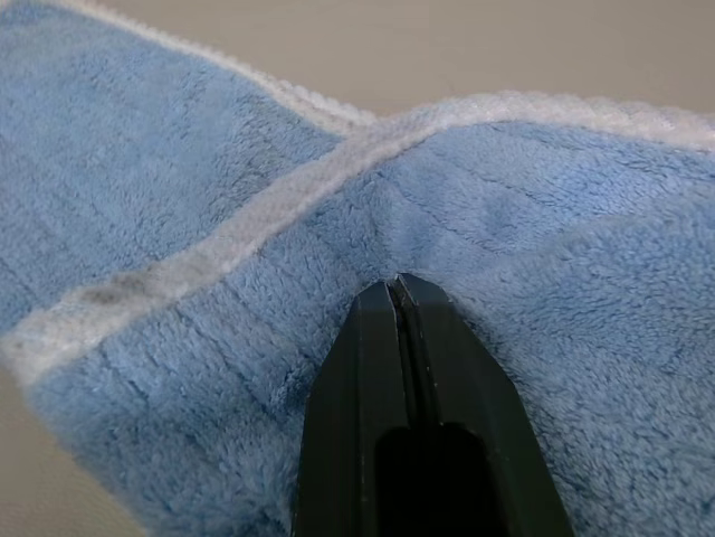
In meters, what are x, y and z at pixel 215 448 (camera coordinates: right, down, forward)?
(-0.022, 0.029, 0.071)

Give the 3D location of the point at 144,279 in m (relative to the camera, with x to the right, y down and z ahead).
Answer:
(-0.043, 0.002, 0.092)

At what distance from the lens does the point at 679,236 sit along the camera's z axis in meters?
0.08

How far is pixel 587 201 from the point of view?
92mm

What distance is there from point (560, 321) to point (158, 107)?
0.12 m

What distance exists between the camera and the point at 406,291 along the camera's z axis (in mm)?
84

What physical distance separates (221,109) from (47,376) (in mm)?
81

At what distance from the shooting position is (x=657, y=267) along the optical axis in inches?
3.22

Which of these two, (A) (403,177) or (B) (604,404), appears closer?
(B) (604,404)

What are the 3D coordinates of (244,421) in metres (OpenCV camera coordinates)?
(-0.018, 0.025, 0.073)

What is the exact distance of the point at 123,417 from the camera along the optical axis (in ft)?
0.23

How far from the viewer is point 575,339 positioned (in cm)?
7.7

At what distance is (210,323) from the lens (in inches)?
3.22

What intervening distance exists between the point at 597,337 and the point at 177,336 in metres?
0.07

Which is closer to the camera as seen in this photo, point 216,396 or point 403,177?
point 216,396

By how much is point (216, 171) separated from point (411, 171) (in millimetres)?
49

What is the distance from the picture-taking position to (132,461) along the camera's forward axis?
0.226ft

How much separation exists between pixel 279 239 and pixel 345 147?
0.03 m

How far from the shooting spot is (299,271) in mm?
92

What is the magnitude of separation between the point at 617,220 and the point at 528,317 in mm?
29

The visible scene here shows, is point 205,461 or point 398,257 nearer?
point 205,461
